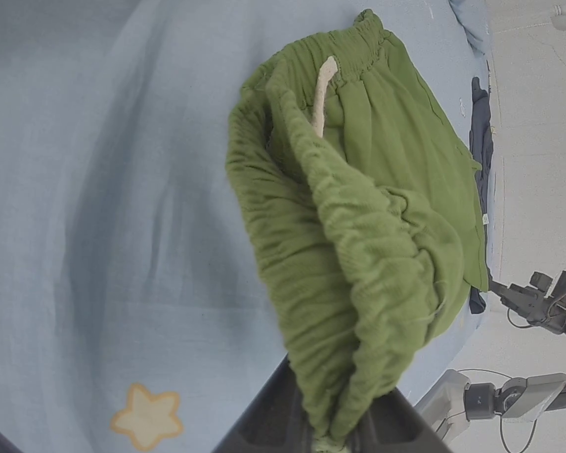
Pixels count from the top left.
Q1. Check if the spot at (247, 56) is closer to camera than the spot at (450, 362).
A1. Yes

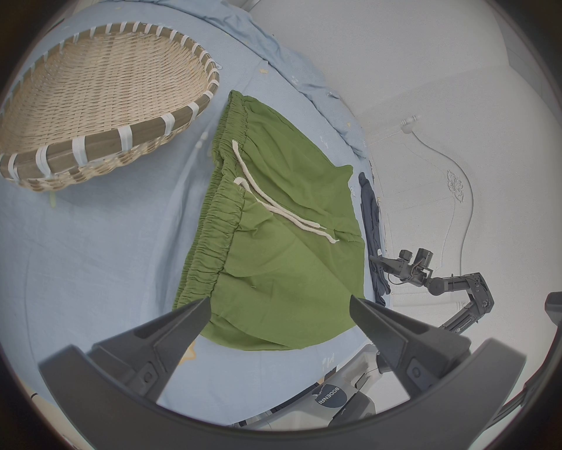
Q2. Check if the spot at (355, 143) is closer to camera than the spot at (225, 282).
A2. No

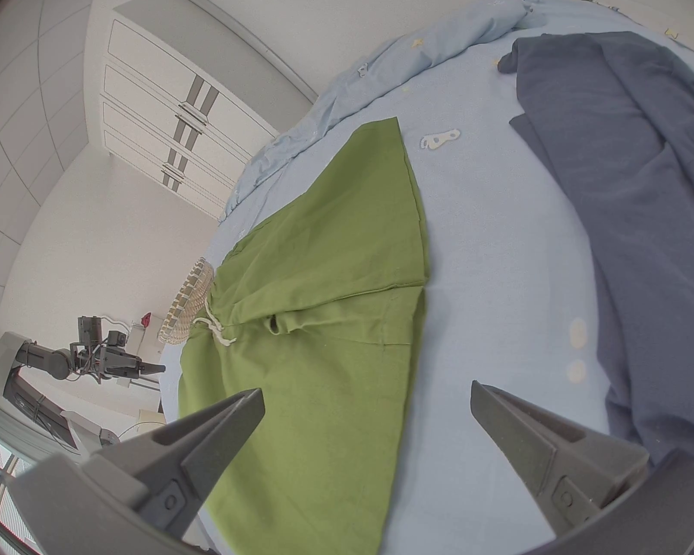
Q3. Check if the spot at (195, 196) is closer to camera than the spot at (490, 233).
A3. No

